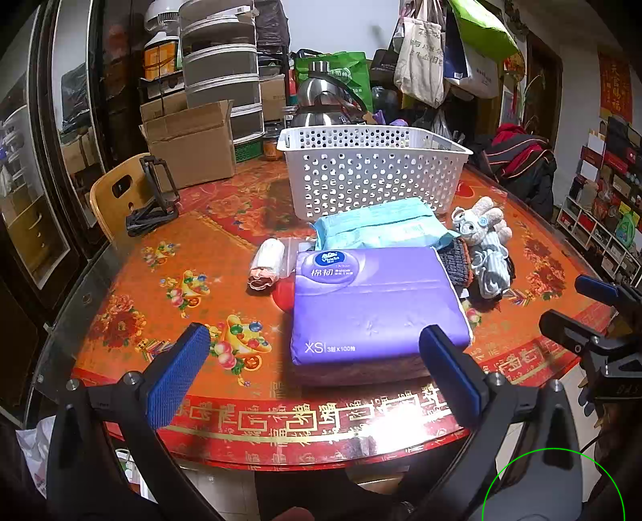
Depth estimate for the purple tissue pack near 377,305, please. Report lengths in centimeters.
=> Approx. 15.6 cm.
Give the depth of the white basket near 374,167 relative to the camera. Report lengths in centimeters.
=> Approx. 31.5 cm.
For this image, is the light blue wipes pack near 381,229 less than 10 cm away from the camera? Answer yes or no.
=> No.
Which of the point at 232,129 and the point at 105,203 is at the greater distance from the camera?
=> The point at 232,129.
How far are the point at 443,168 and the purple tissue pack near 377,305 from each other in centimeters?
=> Approx. 27.9 cm.
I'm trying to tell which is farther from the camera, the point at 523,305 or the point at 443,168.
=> The point at 443,168.
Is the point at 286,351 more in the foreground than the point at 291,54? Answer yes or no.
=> Yes.
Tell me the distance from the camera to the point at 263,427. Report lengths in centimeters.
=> Approx. 15.7 cm.
